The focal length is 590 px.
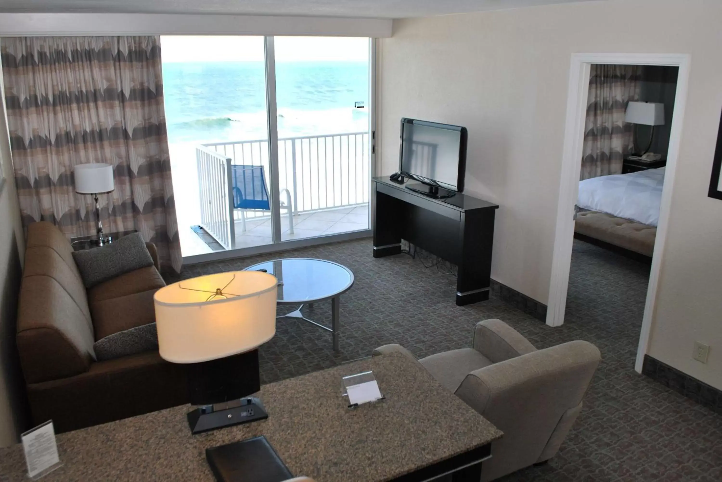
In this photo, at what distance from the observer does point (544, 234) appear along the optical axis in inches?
177

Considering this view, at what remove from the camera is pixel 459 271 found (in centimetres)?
485

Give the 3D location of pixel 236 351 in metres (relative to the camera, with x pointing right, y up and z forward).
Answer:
(-0.39, -0.34, 1.83)

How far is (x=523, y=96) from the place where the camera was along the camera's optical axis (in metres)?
4.48

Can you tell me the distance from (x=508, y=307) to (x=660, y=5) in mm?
2472

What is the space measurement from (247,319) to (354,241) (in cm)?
466

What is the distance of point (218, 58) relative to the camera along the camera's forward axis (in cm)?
548

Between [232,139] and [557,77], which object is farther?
[232,139]

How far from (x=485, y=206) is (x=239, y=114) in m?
2.60

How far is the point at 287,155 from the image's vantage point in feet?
20.4

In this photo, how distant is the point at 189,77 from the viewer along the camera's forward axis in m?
5.40

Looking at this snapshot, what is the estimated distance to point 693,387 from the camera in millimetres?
3498

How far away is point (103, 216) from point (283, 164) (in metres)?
1.87

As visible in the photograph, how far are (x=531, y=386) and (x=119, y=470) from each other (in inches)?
59.7

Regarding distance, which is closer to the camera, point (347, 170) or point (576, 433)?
point (576, 433)

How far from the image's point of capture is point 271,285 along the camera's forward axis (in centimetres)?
192

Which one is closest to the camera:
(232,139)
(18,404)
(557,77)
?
(18,404)

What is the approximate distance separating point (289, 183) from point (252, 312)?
459 cm

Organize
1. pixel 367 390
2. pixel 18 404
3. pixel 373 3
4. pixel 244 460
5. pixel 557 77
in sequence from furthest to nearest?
pixel 557 77, pixel 373 3, pixel 18 404, pixel 367 390, pixel 244 460

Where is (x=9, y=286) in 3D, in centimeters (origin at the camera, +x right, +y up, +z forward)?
(-200, -26, 333)

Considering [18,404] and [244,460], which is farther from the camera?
[18,404]

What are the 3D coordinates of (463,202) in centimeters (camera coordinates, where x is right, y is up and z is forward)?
(85, 32, 485)

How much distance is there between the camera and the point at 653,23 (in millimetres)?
3422
